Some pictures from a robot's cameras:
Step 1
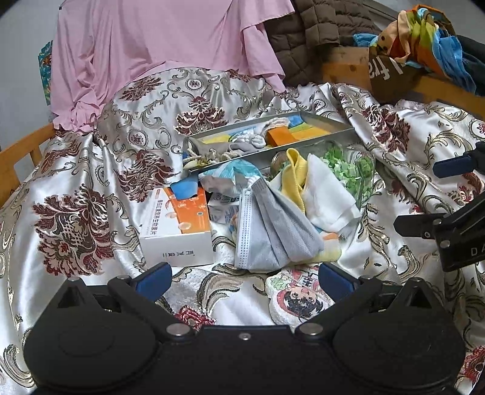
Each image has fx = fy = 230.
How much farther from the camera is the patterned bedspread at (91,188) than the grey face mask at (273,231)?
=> around 0.122 m
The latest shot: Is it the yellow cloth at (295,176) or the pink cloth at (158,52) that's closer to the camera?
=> the yellow cloth
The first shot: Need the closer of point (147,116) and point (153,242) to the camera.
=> point (153,242)
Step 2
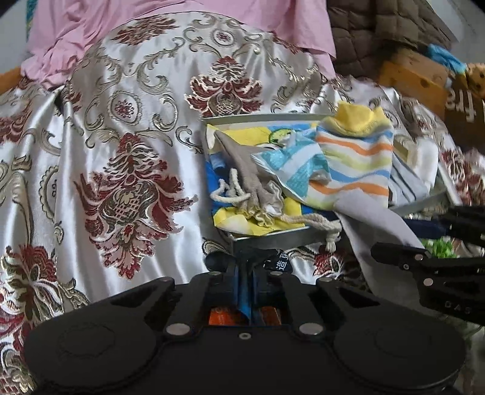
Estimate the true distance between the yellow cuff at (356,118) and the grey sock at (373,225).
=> around 0.164 m
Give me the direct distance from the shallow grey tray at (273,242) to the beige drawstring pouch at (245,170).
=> around 0.080 m
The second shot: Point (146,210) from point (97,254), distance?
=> around 0.067 m
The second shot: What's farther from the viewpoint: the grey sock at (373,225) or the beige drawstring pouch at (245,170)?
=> the beige drawstring pouch
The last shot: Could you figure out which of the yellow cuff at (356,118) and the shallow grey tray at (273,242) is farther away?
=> the yellow cuff
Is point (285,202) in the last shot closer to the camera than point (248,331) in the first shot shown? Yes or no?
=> no
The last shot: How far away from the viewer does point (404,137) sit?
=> around 0.369 m
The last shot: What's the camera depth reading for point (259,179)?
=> around 0.231 m
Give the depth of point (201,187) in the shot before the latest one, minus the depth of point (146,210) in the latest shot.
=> 0.108 m
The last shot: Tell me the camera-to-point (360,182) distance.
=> around 0.238 m
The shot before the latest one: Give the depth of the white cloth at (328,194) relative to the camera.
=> around 0.263 m
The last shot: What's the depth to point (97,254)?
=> around 0.176 m
